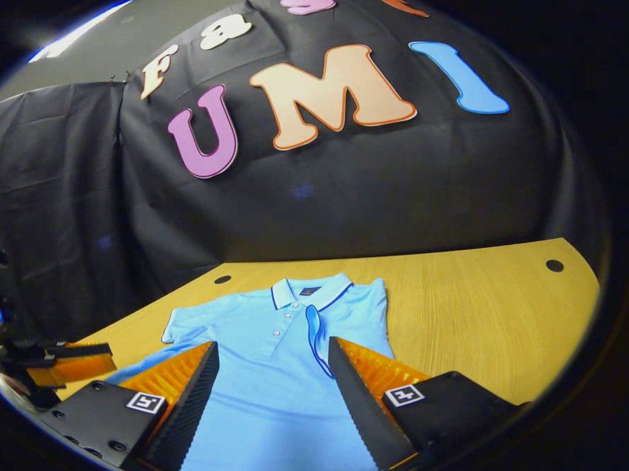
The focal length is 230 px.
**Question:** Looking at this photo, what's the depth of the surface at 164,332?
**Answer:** About 33.2 cm.

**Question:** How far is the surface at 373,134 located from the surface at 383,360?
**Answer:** About 50.0 cm.

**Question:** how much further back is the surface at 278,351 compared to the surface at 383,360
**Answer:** About 16.8 cm.

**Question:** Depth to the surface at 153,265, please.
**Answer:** About 77.2 cm.

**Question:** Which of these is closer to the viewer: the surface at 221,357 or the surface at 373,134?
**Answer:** The surface at 221,357.

